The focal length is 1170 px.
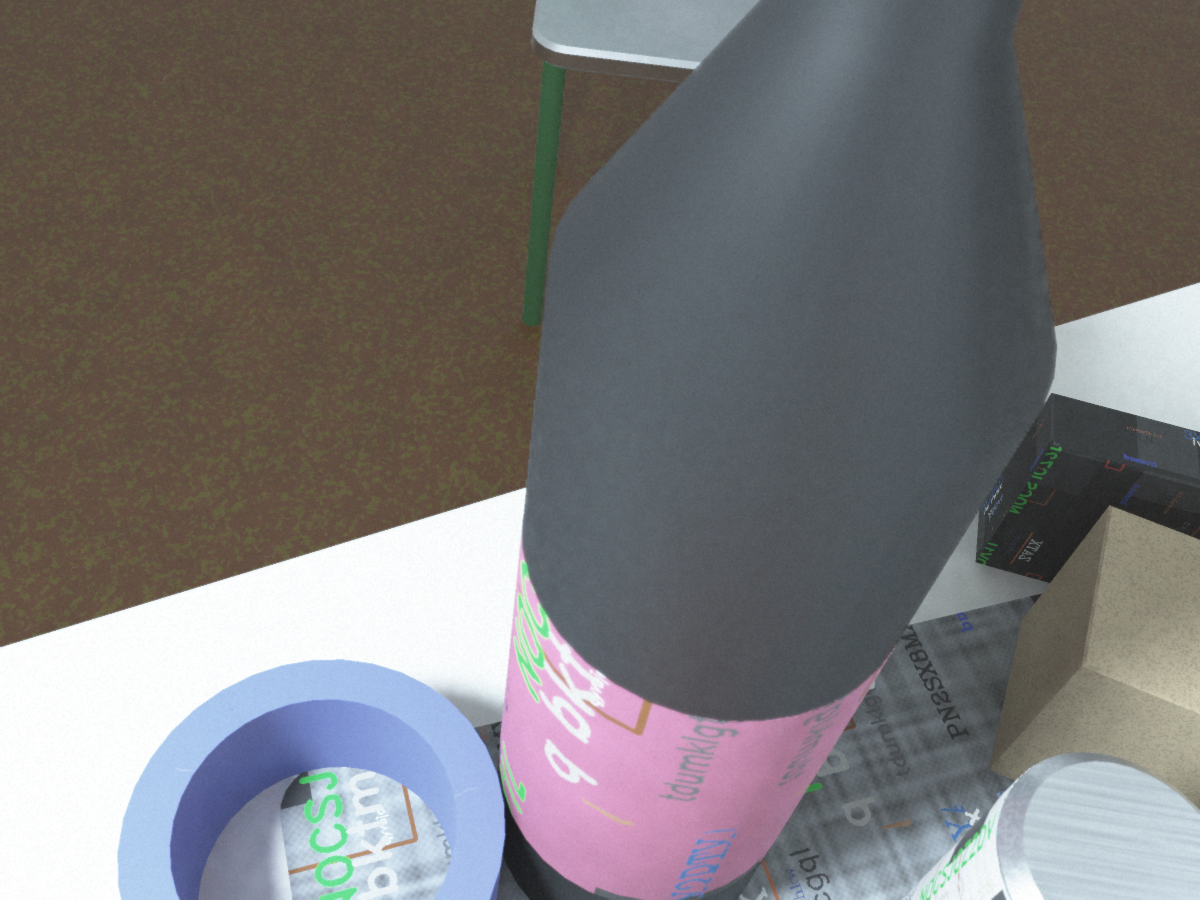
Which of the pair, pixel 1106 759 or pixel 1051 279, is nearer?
pixel 1106 759

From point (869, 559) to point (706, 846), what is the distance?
0.421 feet

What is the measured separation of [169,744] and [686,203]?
239mm

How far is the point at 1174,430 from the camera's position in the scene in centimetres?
41.4

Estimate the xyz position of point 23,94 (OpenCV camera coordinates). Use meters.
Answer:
(-0.936, -0.577, 1.908)

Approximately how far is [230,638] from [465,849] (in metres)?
0.13

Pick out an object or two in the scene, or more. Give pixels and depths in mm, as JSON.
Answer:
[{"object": "box", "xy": [1082, 482], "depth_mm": 411}]

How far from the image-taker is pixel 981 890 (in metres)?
0.26

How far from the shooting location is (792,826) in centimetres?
38.5

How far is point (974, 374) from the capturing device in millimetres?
173

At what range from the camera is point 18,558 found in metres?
1.38

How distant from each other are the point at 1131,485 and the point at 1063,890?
0.20 metres

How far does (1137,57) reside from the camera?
2.36 meters

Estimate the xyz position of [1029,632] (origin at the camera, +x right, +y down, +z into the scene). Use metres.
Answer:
(0.155, 0.066, 0.425)

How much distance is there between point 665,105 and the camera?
0.18 metres

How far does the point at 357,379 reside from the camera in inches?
63.31

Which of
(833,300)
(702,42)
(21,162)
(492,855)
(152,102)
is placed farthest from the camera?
(152,102)

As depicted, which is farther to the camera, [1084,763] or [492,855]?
[492,855]
